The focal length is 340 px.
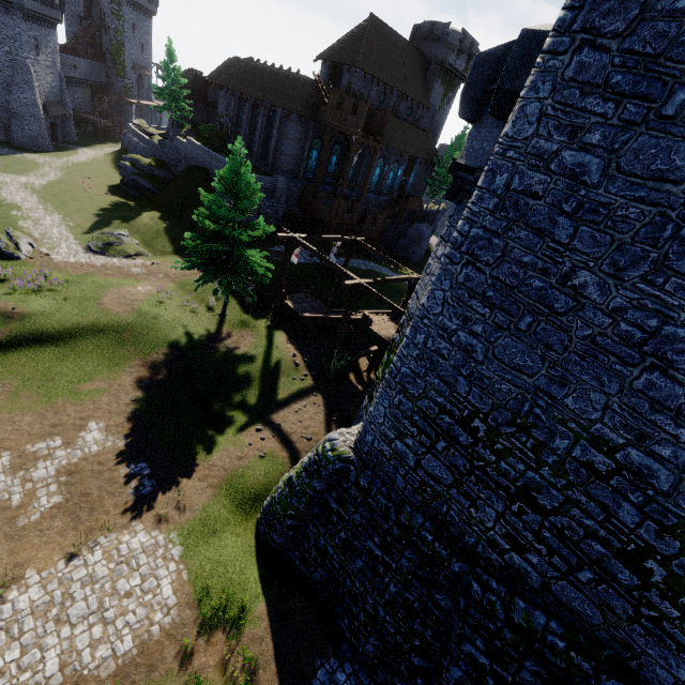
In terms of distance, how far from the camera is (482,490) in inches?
308

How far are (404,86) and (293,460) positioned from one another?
47616 millimetres

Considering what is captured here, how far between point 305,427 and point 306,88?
3289 centimetres

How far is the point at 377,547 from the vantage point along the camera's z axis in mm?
9867

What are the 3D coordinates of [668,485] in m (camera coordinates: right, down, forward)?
(5.24, 2.30, 5.51)

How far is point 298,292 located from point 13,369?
59.1 ft

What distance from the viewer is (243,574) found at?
11555 millimetres

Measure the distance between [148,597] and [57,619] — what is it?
218 cm

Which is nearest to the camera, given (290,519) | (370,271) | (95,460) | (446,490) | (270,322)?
(446,490)

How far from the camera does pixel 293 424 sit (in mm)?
17781

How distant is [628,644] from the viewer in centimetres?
633

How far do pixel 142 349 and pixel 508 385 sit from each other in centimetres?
1946

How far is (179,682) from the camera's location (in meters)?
9.07

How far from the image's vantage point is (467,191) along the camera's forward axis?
37.2 feet

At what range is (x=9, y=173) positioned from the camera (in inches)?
1388

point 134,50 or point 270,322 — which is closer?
point 270,322

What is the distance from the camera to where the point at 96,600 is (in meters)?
9.93

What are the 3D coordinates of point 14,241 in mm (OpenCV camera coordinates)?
(-23047, -7106, 24062)

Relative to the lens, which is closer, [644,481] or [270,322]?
[644,481]

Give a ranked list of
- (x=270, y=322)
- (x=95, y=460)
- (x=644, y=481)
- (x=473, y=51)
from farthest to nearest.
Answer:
(x=473, y=51)
(x=270, y=322)
(x=95, y=460)
(x=644, y=481)

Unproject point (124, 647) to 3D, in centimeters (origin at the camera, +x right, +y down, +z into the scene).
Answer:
(-594, 830, 934)

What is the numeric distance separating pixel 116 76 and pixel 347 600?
86441mm

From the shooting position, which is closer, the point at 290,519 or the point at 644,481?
the point at 644,481
